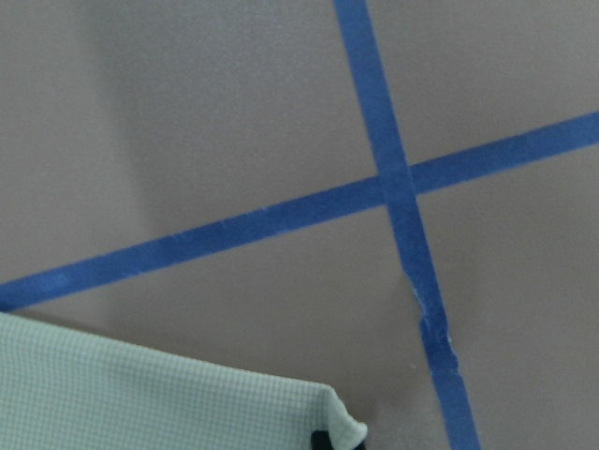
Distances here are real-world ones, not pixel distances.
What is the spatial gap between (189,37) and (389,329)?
0.12 m

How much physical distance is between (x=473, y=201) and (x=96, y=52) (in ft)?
0.44

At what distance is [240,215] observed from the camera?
0.15m

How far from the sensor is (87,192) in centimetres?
14.8

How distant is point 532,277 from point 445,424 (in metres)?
0.06

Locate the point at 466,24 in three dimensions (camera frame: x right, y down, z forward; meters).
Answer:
(0.054, -0.064, 0.140)

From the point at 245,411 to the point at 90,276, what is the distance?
7.1 centimetres

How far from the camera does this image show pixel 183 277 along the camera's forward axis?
149mm

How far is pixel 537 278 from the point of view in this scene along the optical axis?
5.76 inches

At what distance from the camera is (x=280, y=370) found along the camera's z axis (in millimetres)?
151

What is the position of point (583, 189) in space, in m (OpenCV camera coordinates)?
(0.094, -0.011, 0.143)

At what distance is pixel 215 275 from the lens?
149 millimetres

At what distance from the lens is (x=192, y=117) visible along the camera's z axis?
0.474 ft

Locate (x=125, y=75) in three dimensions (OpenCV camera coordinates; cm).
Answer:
(-5.8, -4.9, 14.4)

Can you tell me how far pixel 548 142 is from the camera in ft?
0.47

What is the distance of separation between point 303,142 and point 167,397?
99 mm

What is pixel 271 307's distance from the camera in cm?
15.0
